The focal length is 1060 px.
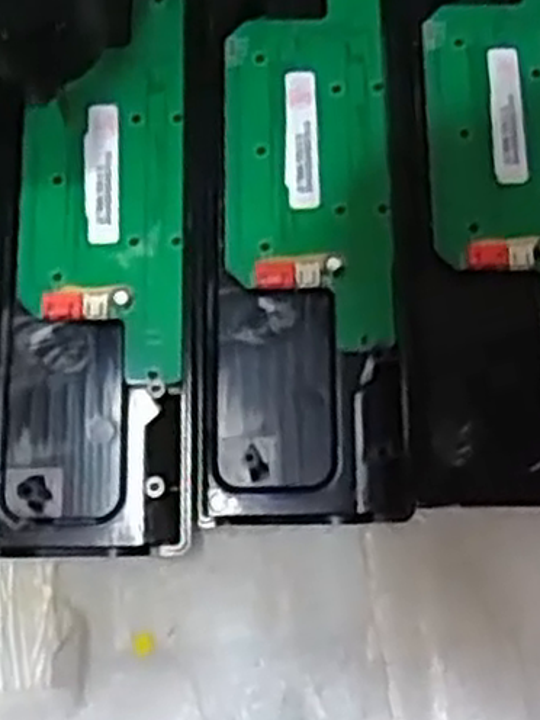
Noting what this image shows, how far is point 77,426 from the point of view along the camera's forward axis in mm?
347

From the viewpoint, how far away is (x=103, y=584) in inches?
13.39

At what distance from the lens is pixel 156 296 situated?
13.60 inches

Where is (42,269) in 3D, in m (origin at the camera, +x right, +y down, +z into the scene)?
(-0.075, -0.030, 0.347)

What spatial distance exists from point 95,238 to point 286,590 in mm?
131

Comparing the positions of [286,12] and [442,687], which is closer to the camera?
[442,687]

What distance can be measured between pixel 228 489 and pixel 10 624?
3.18 inches

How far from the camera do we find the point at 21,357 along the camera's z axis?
0.352m

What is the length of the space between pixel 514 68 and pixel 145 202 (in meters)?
0.133

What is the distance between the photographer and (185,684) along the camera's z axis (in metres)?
0.334

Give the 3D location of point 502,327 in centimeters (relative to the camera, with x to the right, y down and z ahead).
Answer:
(7.5, -1.1, 34.1)

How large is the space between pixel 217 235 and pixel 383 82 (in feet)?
0.256

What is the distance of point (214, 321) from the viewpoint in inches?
13.67

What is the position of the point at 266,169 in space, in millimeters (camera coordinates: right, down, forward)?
(-1, -64, 354)

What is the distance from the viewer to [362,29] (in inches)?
14.24

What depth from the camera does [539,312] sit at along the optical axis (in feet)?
1.120

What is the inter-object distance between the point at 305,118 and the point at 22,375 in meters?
0.128

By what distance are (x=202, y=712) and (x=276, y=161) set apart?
0.587ft

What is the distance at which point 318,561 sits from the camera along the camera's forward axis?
0.339 metres
